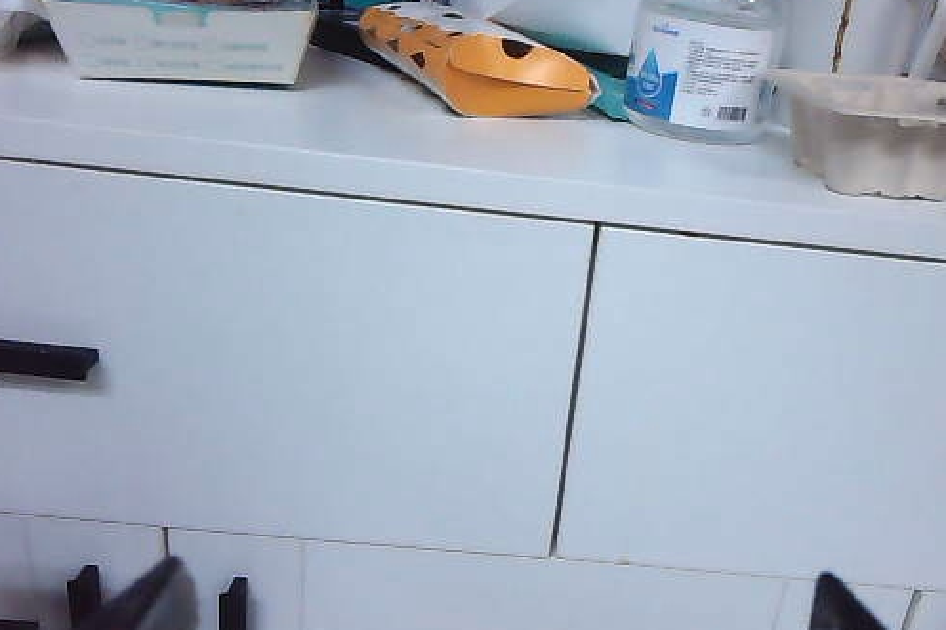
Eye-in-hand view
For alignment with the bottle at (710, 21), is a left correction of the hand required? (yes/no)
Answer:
no
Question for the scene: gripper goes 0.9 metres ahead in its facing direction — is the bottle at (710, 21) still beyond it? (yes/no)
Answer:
no
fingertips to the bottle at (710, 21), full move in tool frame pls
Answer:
0.071 metres right, 0.061 metres down, 0.400 metres forward
